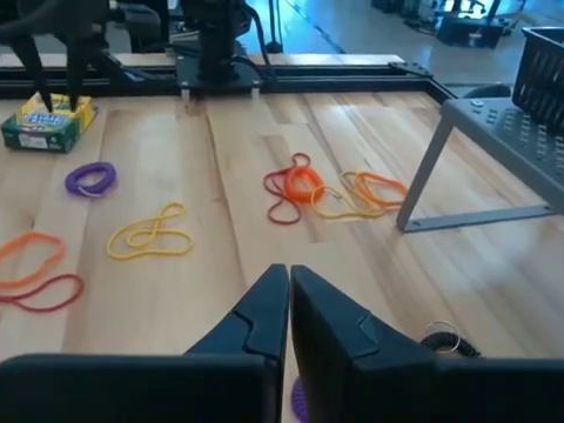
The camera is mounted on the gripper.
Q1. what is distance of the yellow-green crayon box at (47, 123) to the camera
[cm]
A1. 42.7 cm

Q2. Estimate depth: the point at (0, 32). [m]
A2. 0.262 m

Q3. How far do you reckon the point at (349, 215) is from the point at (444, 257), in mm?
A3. 98 mm

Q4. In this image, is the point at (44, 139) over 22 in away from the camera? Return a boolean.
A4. False

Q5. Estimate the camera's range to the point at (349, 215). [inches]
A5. 15.8 in

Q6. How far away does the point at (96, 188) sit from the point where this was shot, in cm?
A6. 38.3 cm

